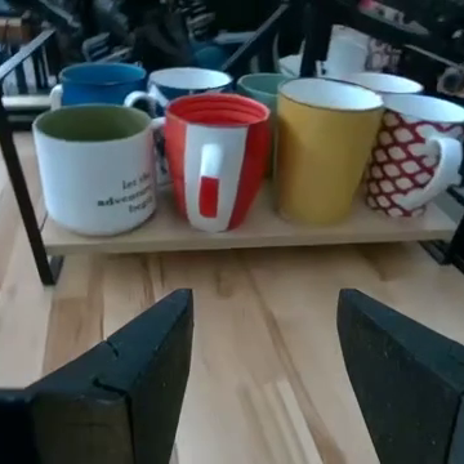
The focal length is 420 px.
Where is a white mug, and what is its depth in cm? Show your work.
Location: (83, 160)
Opposite edges: (40, 170), (154, 170)
Span in the image = 154 - 40 = 114 px
Actual span: about 9.3 cm
Distance = focal length * actual span / span in the image = 420 * 9.3 / 114 = 34.3 cm
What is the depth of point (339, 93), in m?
0.388
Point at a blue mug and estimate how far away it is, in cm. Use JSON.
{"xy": [85, 92], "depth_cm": 40.3}
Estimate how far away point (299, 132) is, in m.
0.351
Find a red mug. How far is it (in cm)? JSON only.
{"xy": [218, 129], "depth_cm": 31.7}
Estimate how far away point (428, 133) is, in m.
0.362
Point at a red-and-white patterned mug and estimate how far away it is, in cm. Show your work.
Location: (413, 169)
Opposite edges: (402, 216), (430, 97)
Span in the image = sqrt((430 - 402)^2 + (216 - 97)^2) = 122 px
Actual span: about 11.9 cm
Distance = focal length * actual span / span in the image = 420 * 11.9 / 122 = 41.0 cm
